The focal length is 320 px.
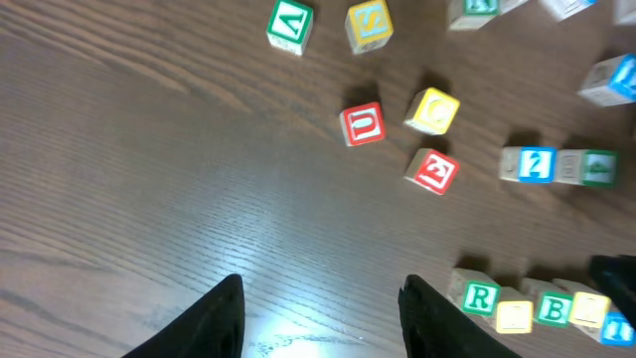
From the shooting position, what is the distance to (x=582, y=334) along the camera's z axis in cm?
31.9

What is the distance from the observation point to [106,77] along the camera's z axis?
286 mm

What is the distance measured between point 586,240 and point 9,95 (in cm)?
55.4

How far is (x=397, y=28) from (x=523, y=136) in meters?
0.153

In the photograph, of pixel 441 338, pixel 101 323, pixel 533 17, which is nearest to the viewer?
pixel 441 338

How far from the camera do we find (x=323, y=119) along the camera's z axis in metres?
0.294

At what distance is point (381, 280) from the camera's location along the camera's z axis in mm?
310

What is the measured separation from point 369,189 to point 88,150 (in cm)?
26.0

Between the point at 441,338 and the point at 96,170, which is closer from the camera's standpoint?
the point at 441,338

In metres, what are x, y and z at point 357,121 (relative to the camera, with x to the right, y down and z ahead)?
(0.030, -0.047, 0.264)

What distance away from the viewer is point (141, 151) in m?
0.293

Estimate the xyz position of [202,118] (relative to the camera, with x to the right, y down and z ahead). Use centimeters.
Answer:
(-10.7, -5.5, 29.2)

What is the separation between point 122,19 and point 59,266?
236 mm

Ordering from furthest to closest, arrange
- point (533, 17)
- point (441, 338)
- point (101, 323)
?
1. point (101, 323)
2. point (533, 17)
3. point (441, 338)

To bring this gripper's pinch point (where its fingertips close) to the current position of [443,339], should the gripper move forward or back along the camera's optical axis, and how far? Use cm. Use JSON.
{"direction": "back", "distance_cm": 3.0}

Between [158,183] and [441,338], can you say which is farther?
[158,183]

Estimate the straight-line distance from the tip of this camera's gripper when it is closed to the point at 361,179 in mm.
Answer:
211

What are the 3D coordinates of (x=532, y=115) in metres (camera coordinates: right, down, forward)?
(0.197, -0.059, 0.297)

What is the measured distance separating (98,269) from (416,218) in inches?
12.02

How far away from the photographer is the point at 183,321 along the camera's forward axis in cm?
6.6

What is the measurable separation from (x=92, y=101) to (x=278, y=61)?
17.2 centimetres

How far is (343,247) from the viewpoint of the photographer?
1.003 feet

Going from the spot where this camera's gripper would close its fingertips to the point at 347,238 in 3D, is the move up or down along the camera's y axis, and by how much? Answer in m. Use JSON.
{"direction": "down", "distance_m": 0.021}

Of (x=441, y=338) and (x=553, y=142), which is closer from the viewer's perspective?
(x=441, y=338)

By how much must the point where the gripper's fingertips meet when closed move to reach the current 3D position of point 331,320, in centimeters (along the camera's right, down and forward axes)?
(1.2, 10.3, 21.8)

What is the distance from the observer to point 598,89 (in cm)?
27.6

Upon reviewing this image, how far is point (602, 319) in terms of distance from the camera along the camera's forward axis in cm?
28.7
